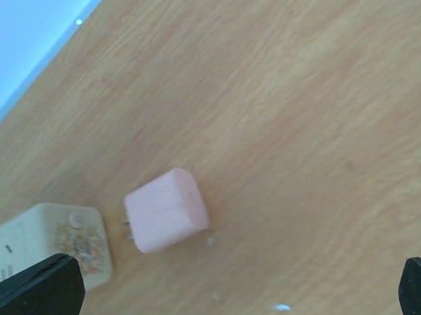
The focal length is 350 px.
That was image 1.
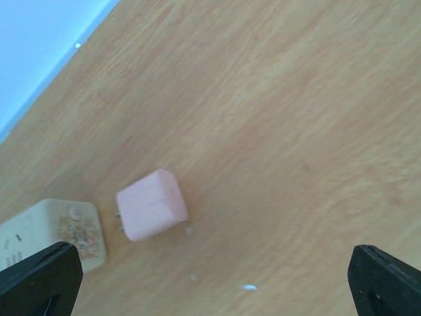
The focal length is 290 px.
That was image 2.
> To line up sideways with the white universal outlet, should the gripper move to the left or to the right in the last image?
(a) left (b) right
(a)
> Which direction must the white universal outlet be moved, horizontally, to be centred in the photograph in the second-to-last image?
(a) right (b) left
(a)
